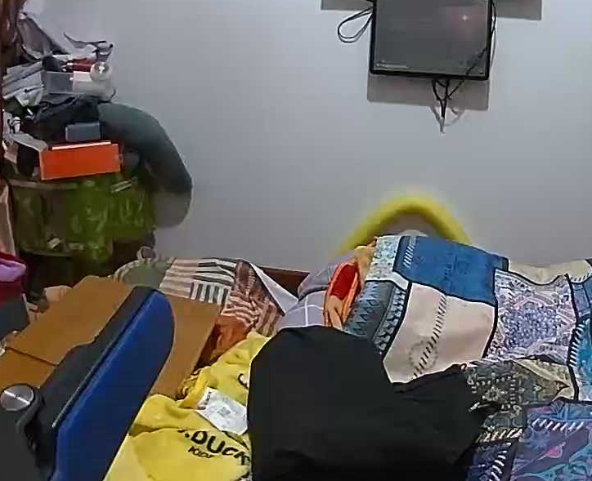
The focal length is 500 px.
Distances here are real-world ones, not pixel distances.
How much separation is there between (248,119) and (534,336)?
1268 mm

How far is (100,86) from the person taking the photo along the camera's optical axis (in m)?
1.633

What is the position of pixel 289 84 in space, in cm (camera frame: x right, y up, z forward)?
(-3.1, 53.6, 167.8)

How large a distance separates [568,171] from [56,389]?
1.740 meters

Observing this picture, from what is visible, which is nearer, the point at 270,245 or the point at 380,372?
the point at 380,372

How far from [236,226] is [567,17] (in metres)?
1.408

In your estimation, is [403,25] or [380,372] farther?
[403,25]

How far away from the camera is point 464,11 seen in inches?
54.49

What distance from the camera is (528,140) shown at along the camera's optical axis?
1521 mm

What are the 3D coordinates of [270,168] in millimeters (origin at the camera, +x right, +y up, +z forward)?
(-94, 256, 1791)

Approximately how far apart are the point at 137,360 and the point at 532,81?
5.439 ft

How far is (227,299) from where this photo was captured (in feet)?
3.883

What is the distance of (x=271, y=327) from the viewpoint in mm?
1114

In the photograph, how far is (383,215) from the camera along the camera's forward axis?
1726 millimetres

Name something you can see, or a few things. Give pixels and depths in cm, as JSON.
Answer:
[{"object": "black garment", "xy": [348, 420], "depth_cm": 53.8}]

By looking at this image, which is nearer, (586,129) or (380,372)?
(380,372)

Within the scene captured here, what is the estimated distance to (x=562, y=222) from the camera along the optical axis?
157.4cm

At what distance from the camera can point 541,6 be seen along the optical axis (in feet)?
4.467
